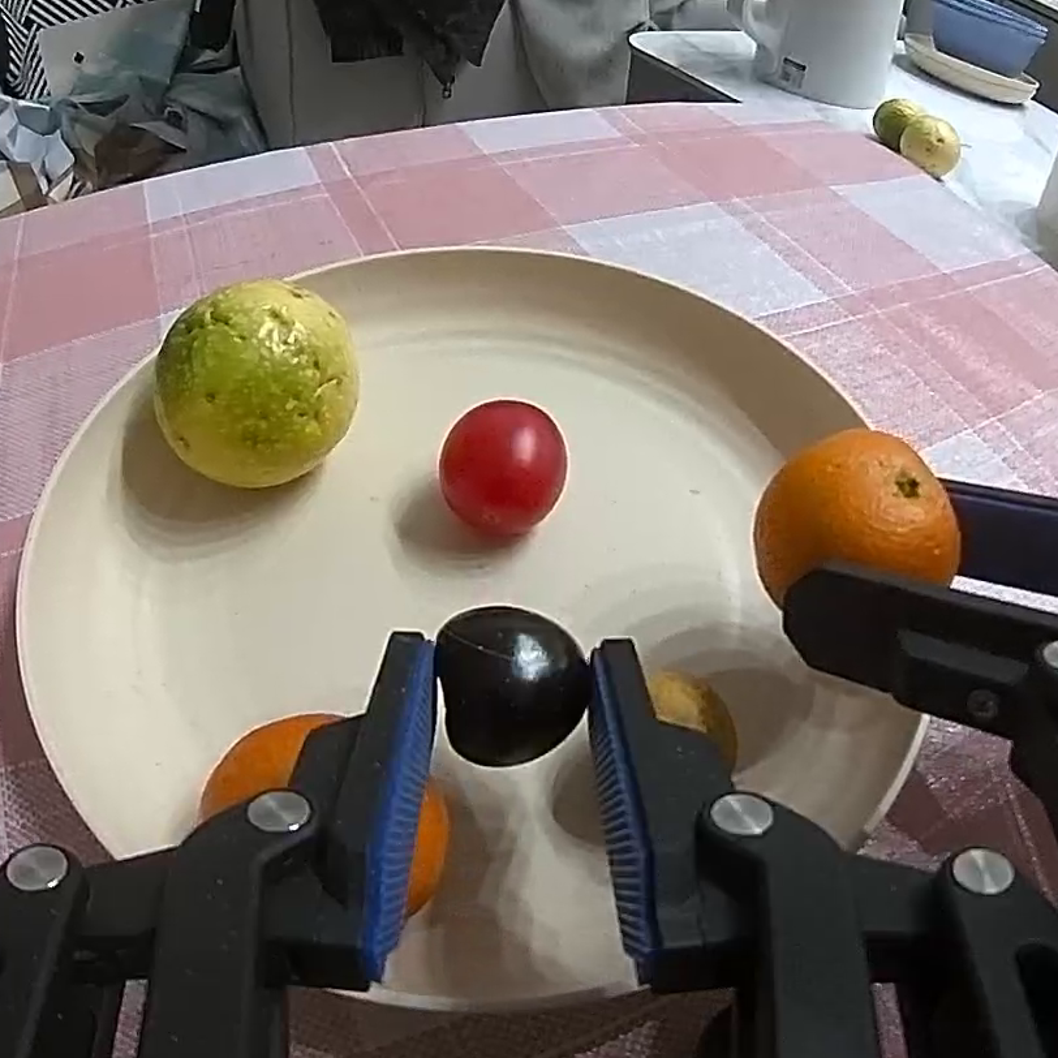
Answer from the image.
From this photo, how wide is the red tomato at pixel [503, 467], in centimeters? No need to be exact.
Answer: ~3 cm
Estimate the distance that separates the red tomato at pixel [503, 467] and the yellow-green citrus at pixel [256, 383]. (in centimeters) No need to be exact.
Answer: ~6 cm
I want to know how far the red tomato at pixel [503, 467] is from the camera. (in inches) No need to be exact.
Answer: ~7 in
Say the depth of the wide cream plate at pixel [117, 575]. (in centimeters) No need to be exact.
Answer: ~17 cm
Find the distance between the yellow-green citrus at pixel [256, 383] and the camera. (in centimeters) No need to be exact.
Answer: ~16 cm
